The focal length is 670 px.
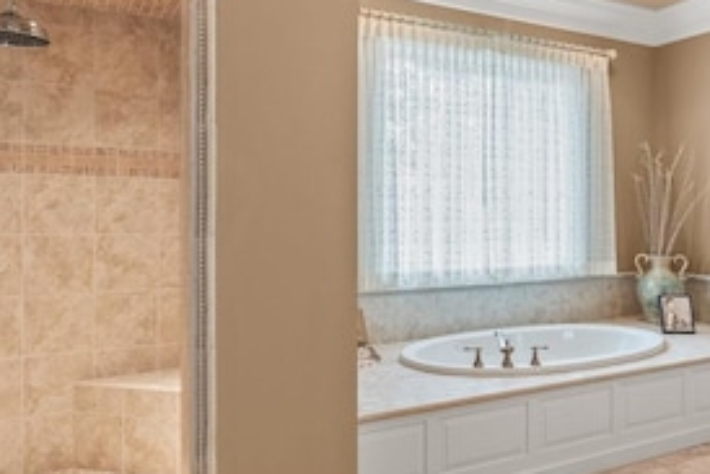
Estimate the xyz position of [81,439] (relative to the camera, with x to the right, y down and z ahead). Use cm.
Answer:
(-126, 96, 344)

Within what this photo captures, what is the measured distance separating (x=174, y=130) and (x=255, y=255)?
6.50 feet

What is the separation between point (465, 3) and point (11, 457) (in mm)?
3416

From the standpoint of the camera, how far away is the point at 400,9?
3.94 metres

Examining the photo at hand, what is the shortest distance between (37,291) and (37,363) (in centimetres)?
34

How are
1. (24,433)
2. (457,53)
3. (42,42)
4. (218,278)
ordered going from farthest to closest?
(457,53) → (24,433) → (42,42) → (218,278)

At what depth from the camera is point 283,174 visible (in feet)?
6.29

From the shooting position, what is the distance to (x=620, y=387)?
3.19m

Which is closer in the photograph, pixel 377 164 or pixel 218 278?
pixel 218 278

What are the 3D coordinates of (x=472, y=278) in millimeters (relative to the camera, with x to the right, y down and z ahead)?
(762, 252, 4078)

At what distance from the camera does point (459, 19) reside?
4.12 metres

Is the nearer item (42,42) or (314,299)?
(314,299)

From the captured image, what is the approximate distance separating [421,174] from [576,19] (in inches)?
66.2

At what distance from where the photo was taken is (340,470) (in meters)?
2.00

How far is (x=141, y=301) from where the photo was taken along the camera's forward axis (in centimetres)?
360

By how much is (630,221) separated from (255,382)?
3.62 metres

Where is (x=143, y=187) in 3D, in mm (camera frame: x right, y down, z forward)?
(-1033, -256, 3592)

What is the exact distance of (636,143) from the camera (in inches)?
184

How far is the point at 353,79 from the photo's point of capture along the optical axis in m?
1.98

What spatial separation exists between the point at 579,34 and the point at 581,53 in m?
0.18

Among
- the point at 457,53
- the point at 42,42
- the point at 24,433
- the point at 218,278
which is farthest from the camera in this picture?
the point at 457,53

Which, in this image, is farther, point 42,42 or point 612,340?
point 612,340

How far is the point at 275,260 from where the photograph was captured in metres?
1.91
